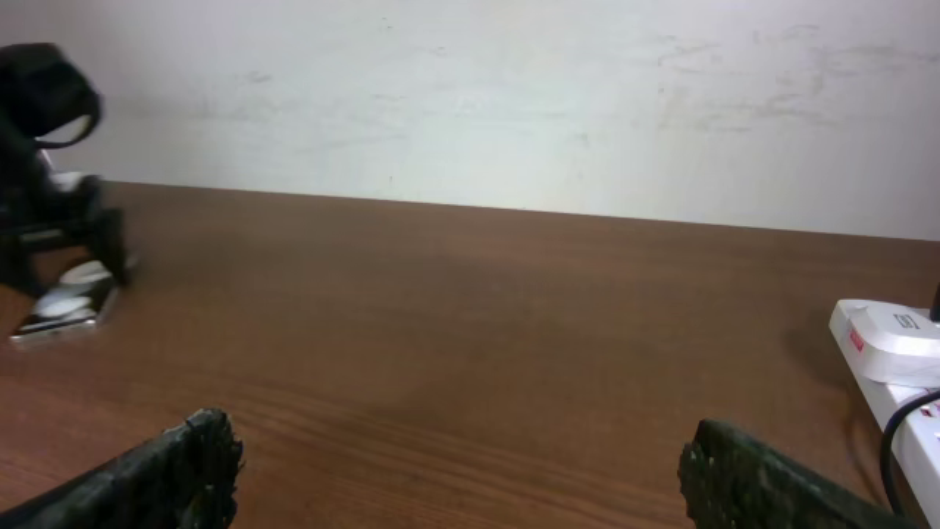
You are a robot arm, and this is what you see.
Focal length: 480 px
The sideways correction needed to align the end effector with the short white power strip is 10.2 inches to the right.
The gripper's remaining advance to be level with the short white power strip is 6.4 inches.
